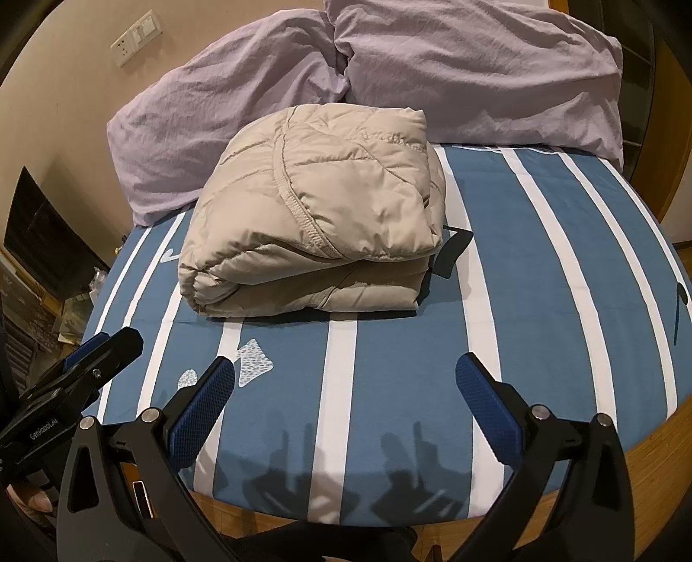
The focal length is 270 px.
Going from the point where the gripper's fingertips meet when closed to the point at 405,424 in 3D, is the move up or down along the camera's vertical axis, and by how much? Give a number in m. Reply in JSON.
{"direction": "down", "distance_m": 0.080}

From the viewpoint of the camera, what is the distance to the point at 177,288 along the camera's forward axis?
0.355 meters

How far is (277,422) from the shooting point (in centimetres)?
21.4

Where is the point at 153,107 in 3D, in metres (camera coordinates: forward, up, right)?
(0.352, 0.354, -0.390)

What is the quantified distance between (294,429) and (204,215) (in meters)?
0.232

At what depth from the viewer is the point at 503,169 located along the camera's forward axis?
13.05 inches

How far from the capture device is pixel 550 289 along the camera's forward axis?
215 millimetres

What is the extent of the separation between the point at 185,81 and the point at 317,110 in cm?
31.0

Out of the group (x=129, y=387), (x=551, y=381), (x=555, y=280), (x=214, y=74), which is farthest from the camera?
(x=214, y=74)

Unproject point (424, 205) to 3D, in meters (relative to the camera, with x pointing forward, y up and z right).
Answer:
(0.210, 0.063, 0.066)

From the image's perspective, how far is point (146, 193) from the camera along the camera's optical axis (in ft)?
1.569

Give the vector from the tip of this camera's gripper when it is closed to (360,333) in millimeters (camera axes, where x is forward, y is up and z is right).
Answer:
(117, -13, 14)

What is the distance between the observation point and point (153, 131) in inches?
15.13

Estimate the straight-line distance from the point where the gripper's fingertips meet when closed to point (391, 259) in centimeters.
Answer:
10.0

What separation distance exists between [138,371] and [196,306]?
16.1 centimetres

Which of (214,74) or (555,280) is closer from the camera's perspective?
(555,280)

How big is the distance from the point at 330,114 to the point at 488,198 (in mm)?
228

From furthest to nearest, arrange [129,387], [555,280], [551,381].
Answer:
[129,387]
[555,280]
[551,381]

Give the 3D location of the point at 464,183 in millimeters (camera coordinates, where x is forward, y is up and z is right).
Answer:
(330, 135, 167)

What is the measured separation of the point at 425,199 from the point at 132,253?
637 mm

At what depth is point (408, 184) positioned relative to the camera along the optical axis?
0.210 meters

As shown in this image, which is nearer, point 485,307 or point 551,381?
point 551,381

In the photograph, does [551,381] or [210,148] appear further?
[210,148]

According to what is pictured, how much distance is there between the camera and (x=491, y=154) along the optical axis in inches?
14.03

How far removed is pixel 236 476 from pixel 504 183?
1.571 ft

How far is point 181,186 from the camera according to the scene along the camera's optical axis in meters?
0.475

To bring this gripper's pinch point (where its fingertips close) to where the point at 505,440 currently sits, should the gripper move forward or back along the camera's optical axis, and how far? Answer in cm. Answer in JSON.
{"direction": "back", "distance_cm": 6.8}
